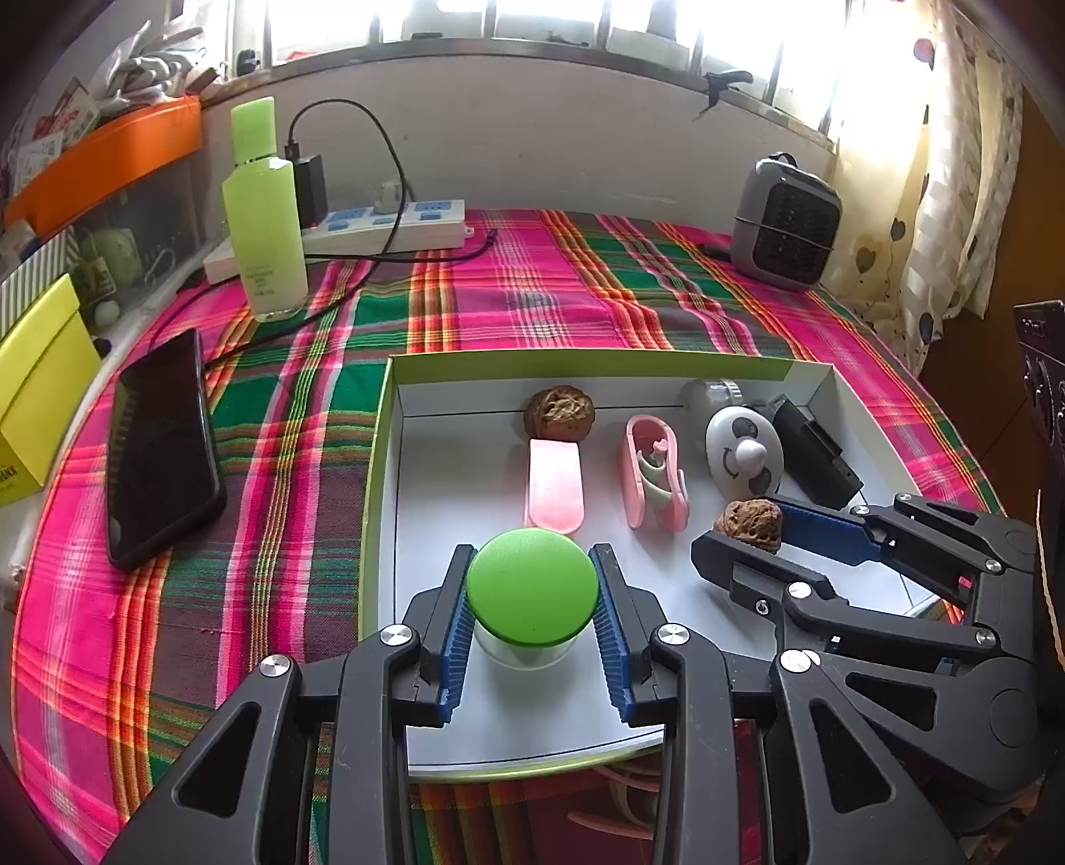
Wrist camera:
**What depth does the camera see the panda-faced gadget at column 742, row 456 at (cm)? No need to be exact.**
About 15 centimetres from the camera.

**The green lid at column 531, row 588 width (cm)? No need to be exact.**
Looks like 3 centimetres.

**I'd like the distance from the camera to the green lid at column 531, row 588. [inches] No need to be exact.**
4 inches or so.

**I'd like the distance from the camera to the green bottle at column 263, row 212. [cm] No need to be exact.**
Somewhere near 18 centimetres.

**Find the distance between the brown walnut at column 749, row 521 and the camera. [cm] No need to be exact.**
About 13 centimetres.

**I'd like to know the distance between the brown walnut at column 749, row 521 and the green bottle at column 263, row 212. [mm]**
~296 millimetres

